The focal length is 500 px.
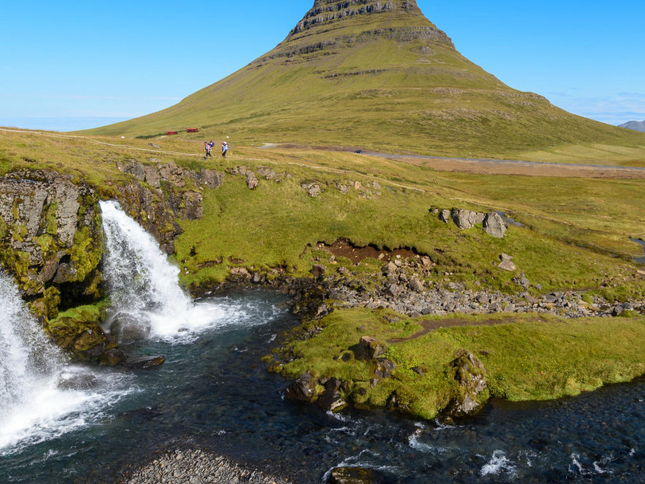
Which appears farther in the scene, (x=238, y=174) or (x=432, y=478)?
(x=238, y=174)

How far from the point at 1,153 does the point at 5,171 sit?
17.5ft

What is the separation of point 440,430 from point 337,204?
41403 mm

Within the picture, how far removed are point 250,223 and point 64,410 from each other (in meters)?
32.6

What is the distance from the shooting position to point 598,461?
27524mm

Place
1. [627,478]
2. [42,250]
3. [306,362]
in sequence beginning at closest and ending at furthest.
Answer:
[627,478]
[306,362]
[42,250]

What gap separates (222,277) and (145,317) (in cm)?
1048

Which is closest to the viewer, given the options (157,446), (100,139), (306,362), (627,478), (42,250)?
(627,478)

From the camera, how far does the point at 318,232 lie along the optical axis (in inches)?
2541

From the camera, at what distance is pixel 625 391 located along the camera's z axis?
113 ft

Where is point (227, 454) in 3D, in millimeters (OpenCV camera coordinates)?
(-4826, 11647, 31157)

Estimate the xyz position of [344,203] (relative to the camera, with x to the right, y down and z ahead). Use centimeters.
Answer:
(354, -553, 6941)

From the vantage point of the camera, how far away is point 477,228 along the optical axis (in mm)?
63613

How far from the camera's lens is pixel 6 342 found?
4065 centimetres

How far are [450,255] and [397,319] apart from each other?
17.6 m

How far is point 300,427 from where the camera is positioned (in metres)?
33.3

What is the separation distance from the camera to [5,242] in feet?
148

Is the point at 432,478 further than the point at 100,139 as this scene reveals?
No

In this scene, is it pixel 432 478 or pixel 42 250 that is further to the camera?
pixel 42 250

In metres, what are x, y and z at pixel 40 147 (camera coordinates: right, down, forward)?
(-31.11, -11.32, 62.37)

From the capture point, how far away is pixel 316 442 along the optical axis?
31722 mm

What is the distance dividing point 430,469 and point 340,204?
146 feet

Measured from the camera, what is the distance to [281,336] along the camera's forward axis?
148ft
